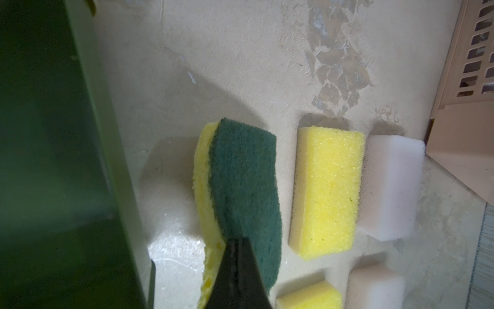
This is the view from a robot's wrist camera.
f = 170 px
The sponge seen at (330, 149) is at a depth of 15.9 cm.
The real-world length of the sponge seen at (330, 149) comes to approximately 11.3 cm.
